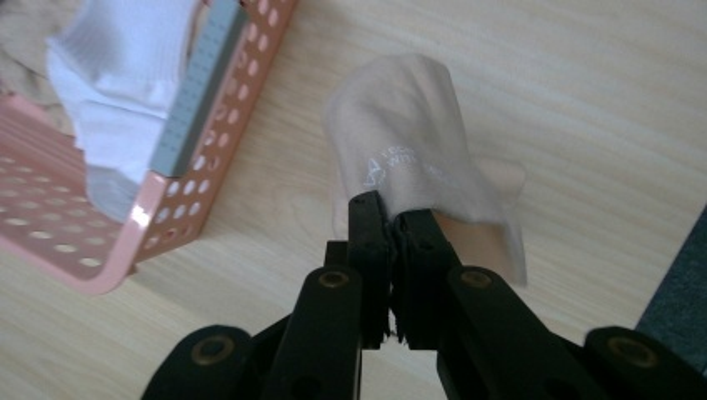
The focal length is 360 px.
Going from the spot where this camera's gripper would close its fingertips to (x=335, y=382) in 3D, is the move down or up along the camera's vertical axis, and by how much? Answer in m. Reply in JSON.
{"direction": "down", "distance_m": 0.018}

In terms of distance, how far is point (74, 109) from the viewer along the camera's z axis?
232mm

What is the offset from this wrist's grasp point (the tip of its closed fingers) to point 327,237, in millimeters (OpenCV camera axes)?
(-25, 17, 117)

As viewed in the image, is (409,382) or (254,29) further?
(409,382)

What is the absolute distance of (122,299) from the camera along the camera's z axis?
0.256 m

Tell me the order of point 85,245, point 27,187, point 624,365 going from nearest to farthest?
point 624,365, point 85,245, point 27,187

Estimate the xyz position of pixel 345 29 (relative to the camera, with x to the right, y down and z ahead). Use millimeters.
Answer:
(-4, -105, 222)

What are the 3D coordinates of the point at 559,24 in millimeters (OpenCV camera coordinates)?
(117, -100, 204)

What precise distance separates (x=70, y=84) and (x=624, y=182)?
337 millimetres

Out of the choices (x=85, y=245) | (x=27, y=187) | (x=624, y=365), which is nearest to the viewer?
(x=624, y=365)

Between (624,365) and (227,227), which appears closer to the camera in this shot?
(624,365)

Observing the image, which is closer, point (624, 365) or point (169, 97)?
point (624, 365)

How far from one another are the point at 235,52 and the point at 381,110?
68 millimetres

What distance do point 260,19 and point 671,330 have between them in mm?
1029

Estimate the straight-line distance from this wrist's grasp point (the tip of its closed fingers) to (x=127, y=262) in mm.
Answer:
120

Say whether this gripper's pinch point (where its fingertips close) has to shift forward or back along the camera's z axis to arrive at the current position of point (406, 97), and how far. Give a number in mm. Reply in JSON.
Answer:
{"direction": "forward", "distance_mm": 41}

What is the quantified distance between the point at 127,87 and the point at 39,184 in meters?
0.083

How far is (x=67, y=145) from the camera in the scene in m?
0.252

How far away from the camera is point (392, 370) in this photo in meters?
0.229

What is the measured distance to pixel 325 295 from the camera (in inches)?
2.66

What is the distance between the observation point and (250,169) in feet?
0.772

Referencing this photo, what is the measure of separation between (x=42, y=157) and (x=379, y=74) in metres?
0.252

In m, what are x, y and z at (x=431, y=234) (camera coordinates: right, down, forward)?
(0.018, 0.008, 0.085)

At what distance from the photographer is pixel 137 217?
15.7cm

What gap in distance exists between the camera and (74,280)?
16.2cm

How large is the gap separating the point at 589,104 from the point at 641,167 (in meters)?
0.046

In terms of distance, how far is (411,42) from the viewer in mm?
216
